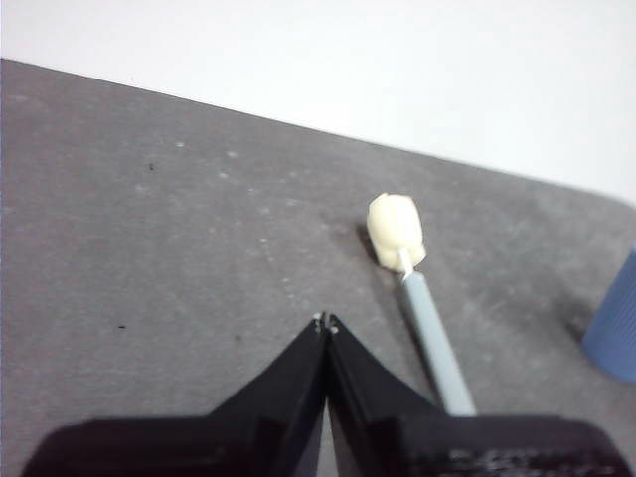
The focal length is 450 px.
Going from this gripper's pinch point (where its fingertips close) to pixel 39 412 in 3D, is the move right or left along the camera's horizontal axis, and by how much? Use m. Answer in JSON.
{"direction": "left", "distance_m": 0.139}

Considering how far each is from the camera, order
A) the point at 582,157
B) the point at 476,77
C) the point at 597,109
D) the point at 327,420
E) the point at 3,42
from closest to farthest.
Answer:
the point at 327,420 → the point at 3,42 → the point at 476,77 → the point at 597,109 → the point at 582,157

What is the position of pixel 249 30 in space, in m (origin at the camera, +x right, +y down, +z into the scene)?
(-0.112, -0.310, 0.672)

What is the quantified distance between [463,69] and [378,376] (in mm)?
788

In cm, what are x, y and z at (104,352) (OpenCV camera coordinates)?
(-12.7, 6.5, 26.1)

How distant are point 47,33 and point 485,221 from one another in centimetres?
66.4

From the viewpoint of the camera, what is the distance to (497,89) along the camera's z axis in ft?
2.667

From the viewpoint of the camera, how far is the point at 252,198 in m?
0.490

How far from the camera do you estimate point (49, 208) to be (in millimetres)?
361

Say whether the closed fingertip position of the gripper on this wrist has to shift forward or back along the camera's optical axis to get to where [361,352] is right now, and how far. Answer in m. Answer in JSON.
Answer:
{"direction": "back", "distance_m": 0.027}

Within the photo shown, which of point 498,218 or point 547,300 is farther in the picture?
point 498,218

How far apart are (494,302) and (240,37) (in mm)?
517

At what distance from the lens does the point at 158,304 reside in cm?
30.7

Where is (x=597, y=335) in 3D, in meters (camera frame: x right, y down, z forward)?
(0.252, 0.089, 0.420)

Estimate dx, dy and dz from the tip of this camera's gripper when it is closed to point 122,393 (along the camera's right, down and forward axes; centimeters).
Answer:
(-10.8, 5.6, 11.0)

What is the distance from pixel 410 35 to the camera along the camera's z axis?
72.6 centimetres

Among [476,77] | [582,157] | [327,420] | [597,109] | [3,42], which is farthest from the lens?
[582,157]

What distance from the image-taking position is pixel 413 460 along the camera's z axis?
0.170ft

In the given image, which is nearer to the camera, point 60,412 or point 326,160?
point 60,412

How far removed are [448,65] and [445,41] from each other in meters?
0.040

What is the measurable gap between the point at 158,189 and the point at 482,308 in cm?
33.8

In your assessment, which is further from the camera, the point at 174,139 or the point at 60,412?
the point at 174,139

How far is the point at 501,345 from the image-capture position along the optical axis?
1.302 ft

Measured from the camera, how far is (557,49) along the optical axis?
0.793m

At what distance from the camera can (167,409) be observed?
0.243 meters

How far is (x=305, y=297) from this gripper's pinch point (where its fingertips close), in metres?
0.236

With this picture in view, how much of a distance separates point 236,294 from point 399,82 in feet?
1.835
